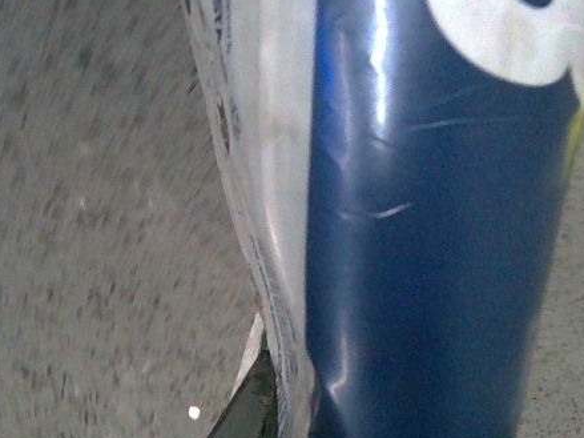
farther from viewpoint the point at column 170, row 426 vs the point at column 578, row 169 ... the point at column 578, row 169
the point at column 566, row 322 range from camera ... 22 centimetres
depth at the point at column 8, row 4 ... 13 centimetres
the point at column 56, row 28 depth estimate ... 14 centimetres
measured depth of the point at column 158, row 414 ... 15 centimetres
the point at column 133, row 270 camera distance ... 15 centimetres
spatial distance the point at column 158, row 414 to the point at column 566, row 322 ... 17 centimetres
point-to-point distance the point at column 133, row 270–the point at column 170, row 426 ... 5 centimetres
